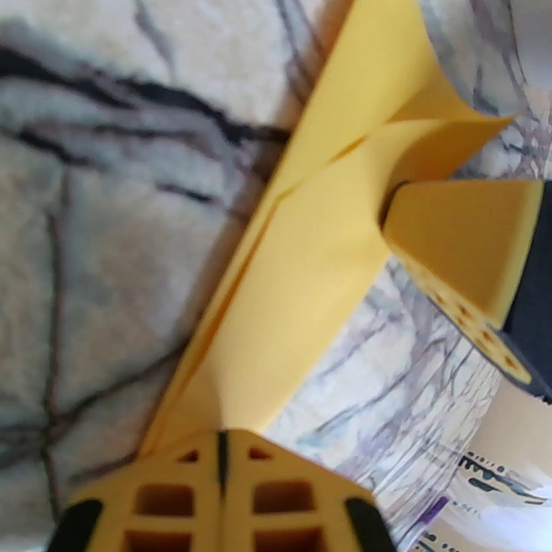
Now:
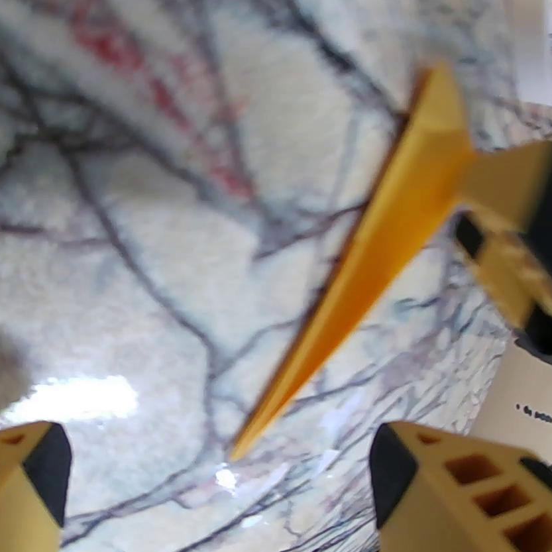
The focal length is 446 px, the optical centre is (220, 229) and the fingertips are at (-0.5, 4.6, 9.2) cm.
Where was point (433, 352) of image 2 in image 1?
[406, 423]
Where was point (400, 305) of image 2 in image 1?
[320, 432]
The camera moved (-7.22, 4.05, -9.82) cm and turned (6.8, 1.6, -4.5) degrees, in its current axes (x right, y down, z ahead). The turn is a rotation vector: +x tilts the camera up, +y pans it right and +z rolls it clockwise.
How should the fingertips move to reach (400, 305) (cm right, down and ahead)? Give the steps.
In image 1: (320, 432)
Lens distortion: small
Corrected for the turn = (320, 432) rotated by (-6.8, -1.6, 4.5) degrees = (294, 506)
Parallax in y = 506 − 305 = 201 px
Pixels from centre = 506 − 229 = 277 px
Depth = (focal length × move down − pixels from centre × move ahead) / parallax = (446 × 4.05 − 277 × (-9.82)) / 201 = (1806.3 − (-2720.14)) / 201 = 4526.44 / 201 = 22.5 cm
Right of the camera ≈ 9.8 cm
Down from the camera ≈ 4.2 cm
From the fingertips = (right, down, depth) − fingertips = (9.8, 4.2, 22.5) − (-0.5, 4.6, 9.2) = (10.3, -0.4, 13.3) cm
Between the fingers? no
